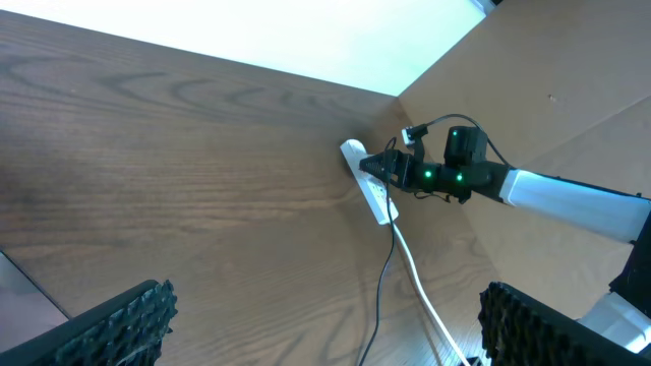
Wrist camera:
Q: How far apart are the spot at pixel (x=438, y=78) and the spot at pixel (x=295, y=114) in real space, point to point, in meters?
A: 0.559 m
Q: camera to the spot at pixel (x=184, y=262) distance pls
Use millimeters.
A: 416 mm
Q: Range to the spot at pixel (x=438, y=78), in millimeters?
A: 1042 mm
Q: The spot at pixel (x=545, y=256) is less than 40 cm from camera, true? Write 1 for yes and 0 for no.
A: 0
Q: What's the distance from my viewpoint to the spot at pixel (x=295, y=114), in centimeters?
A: 72.2 cm
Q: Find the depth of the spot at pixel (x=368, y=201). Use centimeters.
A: 72.8 cm
